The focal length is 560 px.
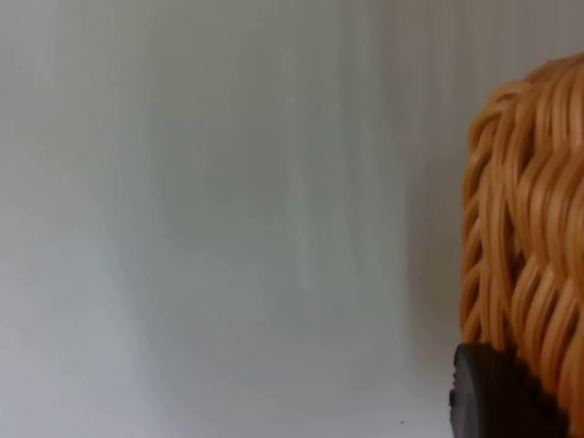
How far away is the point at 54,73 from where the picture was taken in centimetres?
15.5

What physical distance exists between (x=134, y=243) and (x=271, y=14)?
3.26 inches

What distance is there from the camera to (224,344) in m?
0.197

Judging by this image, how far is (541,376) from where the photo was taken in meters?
0.113

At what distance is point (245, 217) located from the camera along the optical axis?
0.616 feet

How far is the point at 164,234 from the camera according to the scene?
0.585 feet

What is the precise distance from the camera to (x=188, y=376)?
19.4 centimetres

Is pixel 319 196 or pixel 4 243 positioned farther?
pixel 319 196

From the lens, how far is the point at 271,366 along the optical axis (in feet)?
0.678

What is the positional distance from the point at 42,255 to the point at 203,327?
0.056 meters

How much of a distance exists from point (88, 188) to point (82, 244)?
0.056 feet

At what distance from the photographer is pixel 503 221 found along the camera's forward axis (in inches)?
5.05

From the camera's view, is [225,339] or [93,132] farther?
[225,339]

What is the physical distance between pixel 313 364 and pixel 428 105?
0.347 feet

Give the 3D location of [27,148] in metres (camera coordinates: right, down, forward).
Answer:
(-0.074, -0.022, 0.157)

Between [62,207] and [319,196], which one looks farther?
[319,196]

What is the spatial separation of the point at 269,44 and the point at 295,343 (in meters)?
0.106

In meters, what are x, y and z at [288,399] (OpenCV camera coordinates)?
(-0.003, 0.065, 0.213)

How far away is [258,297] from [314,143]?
5.7 cm

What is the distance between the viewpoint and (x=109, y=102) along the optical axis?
16.2 cm

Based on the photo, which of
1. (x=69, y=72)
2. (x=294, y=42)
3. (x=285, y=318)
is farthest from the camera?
(x=285, y=318)

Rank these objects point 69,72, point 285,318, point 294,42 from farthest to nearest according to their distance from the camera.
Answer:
point 285,318, point 294,42, point 69,72

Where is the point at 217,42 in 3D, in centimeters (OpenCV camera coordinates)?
(-2.4, -5.6, 17.0)
